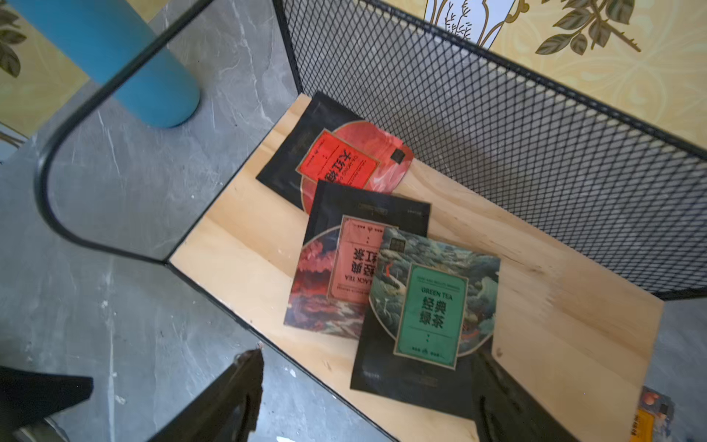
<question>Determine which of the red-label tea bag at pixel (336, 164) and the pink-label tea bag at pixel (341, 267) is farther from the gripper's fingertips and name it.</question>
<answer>red-label tea bag</answer>
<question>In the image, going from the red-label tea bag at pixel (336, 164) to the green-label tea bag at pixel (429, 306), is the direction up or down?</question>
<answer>down</answer>
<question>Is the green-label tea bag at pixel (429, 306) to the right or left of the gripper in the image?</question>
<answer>right</answer>
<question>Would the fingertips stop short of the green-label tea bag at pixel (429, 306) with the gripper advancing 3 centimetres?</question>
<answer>Yep.</answer>
